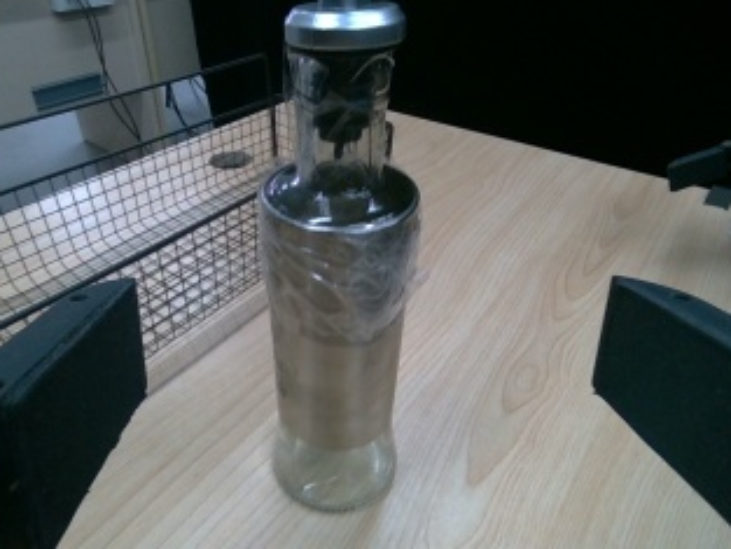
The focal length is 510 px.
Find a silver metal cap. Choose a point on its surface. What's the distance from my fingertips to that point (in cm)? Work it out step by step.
Where the fingertips would meet: at (356, 302), depth ≈ 11.4 cm
Silver metal cap: at (370, 26), depth ≈ 13.3 cm
Forward = object depth − fingertip depth = 13.3 − 11.4 = 1.9 cm
Right of the fingertips ≈ 0.5 cm
Down from the fingertips ≈ -7.1 cm
Distance = √(forward² + right² + down²) = √(1.9² + 0.5² + (-7.1)²) = 7.4 cm
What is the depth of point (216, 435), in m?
0.282
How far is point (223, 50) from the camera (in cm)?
154.9
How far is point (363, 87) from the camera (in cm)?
14.5
